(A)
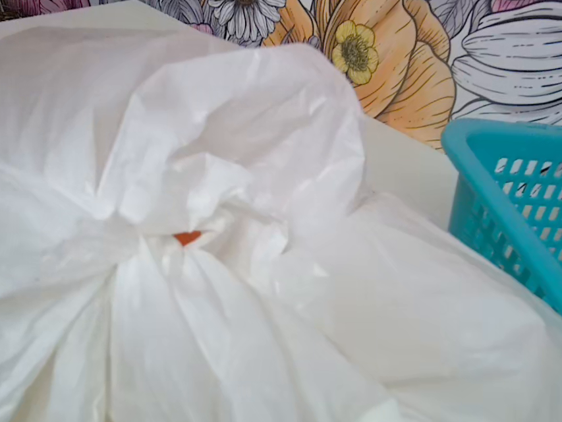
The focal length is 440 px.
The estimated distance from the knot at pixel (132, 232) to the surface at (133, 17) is 21.6 inches.
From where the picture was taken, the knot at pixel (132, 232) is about 4.4 inches away.
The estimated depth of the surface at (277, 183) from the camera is 5.5 inches.
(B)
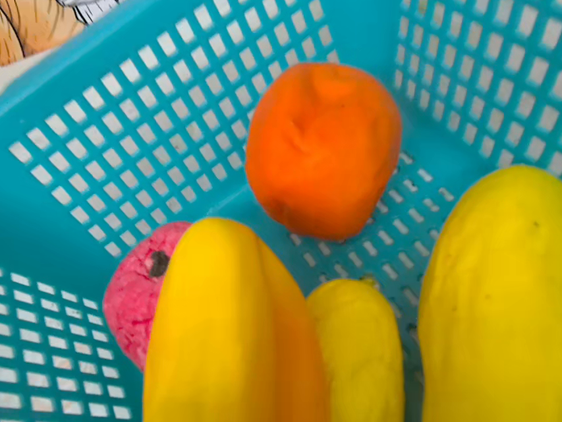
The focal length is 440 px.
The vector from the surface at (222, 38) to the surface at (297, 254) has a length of 4.2 inches.
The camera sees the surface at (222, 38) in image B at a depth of 8.8 inches.
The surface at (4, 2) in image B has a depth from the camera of 17.6 inches.
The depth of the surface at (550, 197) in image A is 11.7 inches.
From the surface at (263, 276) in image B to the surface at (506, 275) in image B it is 3.1 inches.
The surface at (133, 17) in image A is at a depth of 23.0 inches.
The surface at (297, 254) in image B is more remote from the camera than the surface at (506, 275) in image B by 3.5 inches.
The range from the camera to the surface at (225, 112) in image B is 9.4 inches.
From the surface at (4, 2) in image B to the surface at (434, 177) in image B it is 17.8 inches.
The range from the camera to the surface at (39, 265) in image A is 4.2 inches.
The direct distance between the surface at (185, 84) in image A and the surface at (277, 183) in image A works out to 1.5 inches.
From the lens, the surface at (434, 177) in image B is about 9.0 inches away.
